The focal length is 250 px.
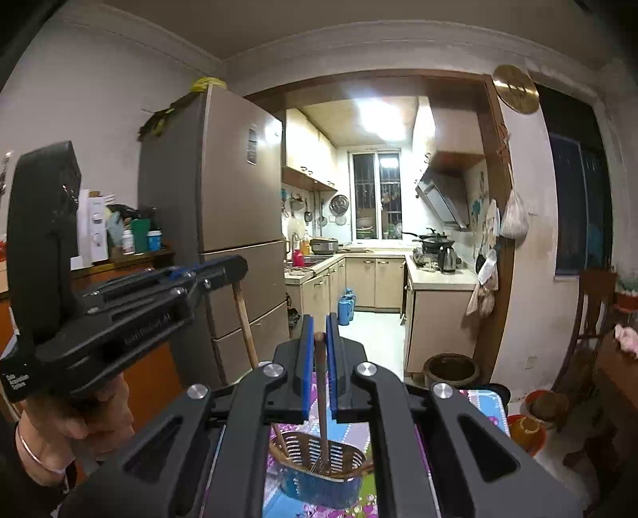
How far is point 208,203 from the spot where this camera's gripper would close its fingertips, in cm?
85.7

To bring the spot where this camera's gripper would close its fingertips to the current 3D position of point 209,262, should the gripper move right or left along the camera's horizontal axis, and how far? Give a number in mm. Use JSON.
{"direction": "left", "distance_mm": 75}

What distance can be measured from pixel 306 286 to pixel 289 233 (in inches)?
40.45

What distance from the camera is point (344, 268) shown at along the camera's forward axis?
312.7 cm

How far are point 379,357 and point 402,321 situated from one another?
874 millimetres

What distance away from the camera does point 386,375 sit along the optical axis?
7.5cm

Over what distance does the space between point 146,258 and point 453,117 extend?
1.915 metres

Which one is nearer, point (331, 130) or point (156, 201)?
point (156, 201)

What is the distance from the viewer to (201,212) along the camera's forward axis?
0.807m

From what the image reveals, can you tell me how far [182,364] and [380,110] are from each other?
8.706 ft

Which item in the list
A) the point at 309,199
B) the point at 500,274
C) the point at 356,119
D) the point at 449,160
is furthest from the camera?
the point at 309,199

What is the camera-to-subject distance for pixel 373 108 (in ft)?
6.734

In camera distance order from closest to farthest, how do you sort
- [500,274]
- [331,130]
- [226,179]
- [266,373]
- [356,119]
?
[266,373]
[226,179]
[500,274]
[356,119]
[331,130]

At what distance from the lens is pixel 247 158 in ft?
3.292

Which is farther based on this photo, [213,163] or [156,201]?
[156,201]

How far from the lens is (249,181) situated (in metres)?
1.040

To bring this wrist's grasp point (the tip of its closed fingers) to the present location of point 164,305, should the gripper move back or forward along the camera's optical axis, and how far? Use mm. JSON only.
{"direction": "back", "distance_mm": 45}

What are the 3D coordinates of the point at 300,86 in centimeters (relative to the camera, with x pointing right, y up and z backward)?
(-13.2, 113.5, -126.5)

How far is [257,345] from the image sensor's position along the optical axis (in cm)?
111.3

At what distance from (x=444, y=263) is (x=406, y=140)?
203.5cm

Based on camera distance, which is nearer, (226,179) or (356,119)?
(226,179)

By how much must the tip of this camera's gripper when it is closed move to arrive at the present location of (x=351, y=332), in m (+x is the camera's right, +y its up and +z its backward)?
(0.336, -0.725, -2.494)

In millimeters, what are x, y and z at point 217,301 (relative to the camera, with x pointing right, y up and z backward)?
(-404, -147, -898)

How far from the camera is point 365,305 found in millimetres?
3194

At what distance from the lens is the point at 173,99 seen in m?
1.099

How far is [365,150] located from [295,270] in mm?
2302

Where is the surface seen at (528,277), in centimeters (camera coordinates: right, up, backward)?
(119.7, -7.7, -102.4)
